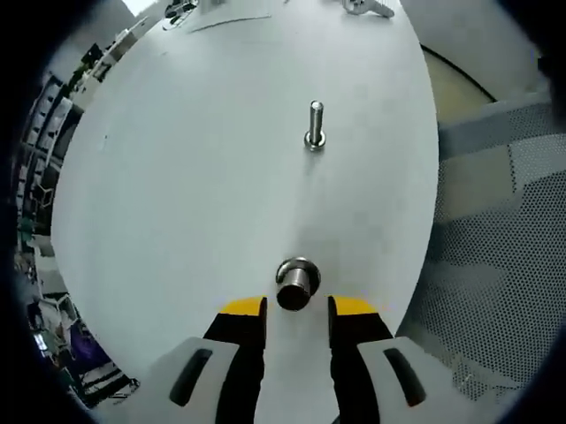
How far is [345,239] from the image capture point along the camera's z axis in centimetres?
16.8

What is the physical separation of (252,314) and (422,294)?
0.634 ft

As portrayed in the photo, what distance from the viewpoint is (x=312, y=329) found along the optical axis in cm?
15.9

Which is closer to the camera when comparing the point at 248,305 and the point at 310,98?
the point at 248,305

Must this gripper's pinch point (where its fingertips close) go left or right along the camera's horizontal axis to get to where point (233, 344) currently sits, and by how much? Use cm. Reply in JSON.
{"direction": "left", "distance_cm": 2.3}

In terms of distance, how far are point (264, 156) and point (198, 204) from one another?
8.7 centimetres

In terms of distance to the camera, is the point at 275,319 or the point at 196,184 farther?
the point at 196,184

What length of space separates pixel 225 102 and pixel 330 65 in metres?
0.15

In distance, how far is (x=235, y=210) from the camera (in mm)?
177

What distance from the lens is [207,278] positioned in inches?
6.75

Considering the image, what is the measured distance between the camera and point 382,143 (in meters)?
0.17

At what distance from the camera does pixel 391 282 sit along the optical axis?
15.9 centimetres

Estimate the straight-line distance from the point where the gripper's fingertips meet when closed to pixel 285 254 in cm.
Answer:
4.8

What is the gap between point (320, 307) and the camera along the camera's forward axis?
162 millimetres

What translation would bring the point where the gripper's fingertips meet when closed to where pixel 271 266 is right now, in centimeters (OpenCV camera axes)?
(-1.8, -0.2, 4.5)

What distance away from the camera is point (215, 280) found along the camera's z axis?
17.1cm

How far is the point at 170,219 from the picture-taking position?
7.17 inches

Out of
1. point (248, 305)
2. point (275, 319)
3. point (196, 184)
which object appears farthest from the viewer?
point (196, 184)

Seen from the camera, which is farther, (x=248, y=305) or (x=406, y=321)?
(x=406, y=321)

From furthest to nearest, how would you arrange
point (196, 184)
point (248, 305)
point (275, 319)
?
point (196, 184) → point (275, 319) → point (248, 305)

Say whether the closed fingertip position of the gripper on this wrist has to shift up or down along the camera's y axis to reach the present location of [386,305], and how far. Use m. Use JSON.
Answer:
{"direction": "down", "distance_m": 0.042}

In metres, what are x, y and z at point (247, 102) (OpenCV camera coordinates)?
(-0.057, -0.136, 0.192)

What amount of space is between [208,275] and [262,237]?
0.237ft

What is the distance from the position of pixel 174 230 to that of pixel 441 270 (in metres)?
0.31

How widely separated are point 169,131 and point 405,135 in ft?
1.00

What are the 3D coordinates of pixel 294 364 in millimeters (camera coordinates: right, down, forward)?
(0, 162, 154)

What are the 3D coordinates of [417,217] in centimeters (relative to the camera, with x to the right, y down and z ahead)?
(12.9, 0.3, 16.4)
